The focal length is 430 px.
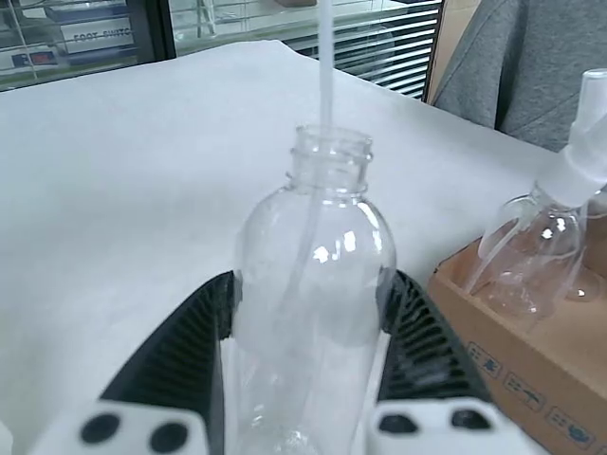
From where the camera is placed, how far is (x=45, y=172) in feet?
1.254

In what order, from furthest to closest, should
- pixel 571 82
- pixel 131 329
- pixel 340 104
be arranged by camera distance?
pixel 340 104 > pixel 571 82 > pixel 131 329

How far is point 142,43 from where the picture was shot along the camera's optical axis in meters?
0.683

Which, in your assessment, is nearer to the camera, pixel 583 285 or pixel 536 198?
pixel 536 198

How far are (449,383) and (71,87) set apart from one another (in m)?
0.585

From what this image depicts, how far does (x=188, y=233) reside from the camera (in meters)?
0.333

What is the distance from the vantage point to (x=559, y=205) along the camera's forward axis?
187 millimetres

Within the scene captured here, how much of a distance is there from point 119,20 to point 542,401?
0.750 metres

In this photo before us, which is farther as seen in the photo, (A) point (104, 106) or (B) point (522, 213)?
(A) point (104, 106)

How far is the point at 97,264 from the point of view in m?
0.298

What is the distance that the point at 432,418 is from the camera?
0.075 m

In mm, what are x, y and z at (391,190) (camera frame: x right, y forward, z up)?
(75, 403, 36)

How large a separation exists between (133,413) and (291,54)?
0.689m

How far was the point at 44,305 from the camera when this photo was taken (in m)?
0.268

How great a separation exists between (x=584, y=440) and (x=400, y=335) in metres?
0.140

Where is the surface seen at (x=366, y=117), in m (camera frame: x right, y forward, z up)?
(0.067, 0.528, 0.137)

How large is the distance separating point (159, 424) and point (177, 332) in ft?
0.098

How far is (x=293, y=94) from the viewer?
0.562m

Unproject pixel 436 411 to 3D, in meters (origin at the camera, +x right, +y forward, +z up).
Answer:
(0.022, 0.077, -0.033)

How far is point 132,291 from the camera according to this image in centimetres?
28.2

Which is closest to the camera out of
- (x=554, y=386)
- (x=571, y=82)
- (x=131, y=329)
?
(x=554, y=386)

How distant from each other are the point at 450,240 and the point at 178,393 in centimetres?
30.0

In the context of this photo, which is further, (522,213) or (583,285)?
(583,285)
